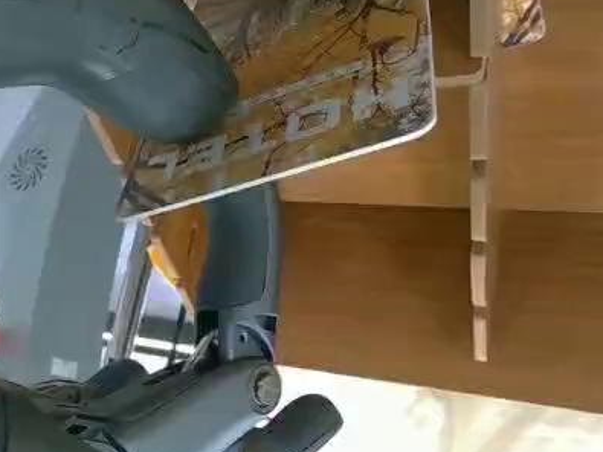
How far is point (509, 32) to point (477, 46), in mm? roughly 47 mm
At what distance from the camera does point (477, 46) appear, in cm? Approximately 13.2 cm.
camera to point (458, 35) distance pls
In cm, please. Roughly 13.4 cm.
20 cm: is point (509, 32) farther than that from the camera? no
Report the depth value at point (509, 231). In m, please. Point (509, 231) sits about 0.222 m away.
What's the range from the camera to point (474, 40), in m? That's 0.131 m.
